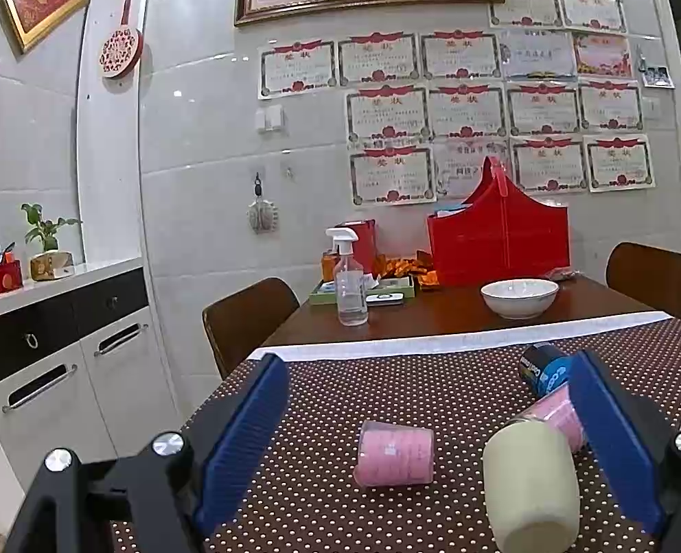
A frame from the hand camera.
| closer: the spot at pixel (158, 232) or the spot at pixel (281, 549) | spot at pixel (281, 549) |
| larger camera distance the spot at pixel (347, 367) or the spot at pixel (329, 518) | spot at pixel (347, 367) |
| closer to camera (the spot at pixel (335, 56) vs the spot at pixel (113, 255)) | spot at pixel (335, 56) |
